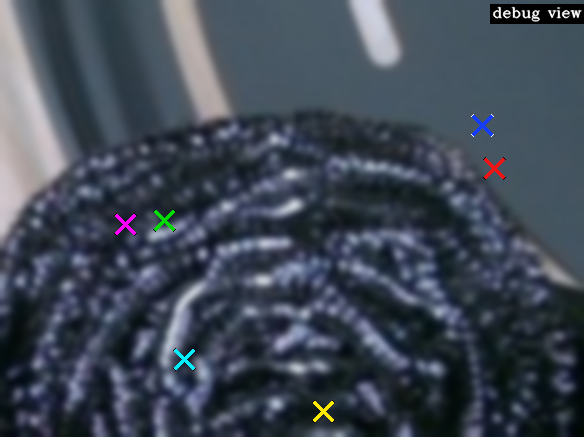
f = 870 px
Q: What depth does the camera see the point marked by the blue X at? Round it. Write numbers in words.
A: Twenty centimetres
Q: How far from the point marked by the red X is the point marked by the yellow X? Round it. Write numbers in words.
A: Thirteen centimetres
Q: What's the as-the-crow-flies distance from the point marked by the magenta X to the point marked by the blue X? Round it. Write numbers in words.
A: Fourteen centimetres
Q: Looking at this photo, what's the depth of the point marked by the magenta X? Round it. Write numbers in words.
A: Seven centimetres
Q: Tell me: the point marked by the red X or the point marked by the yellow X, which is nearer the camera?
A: The point marked by the yellow X
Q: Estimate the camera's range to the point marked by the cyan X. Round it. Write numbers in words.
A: Seven centimetres
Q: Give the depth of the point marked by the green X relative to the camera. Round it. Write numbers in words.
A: Seven centimetres
